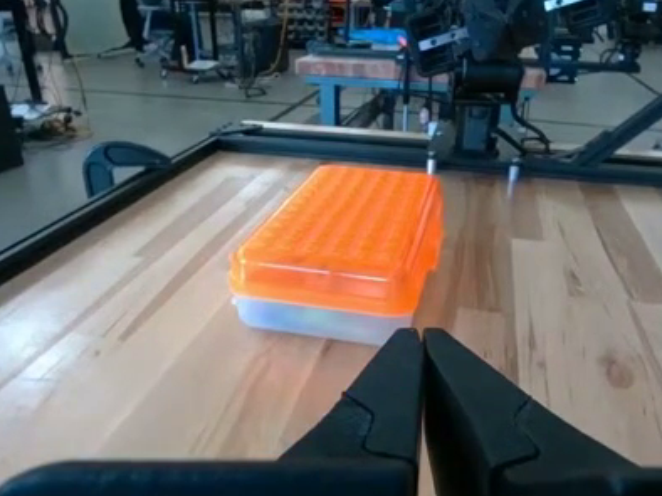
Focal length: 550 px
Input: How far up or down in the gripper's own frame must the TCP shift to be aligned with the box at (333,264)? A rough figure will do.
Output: The up/down move of the end effector in its own frame that lines it up with the box at (333,264) is 68 mm down.
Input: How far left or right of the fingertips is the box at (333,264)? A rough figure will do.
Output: For the fingers to line up with the box at (333,264), the hand should shift 39 mm left.
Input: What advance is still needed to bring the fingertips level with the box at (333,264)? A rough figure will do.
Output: Along the gripper's pointing direction, the box at (333,264) lies ahead of the fingertips by 240 mm.
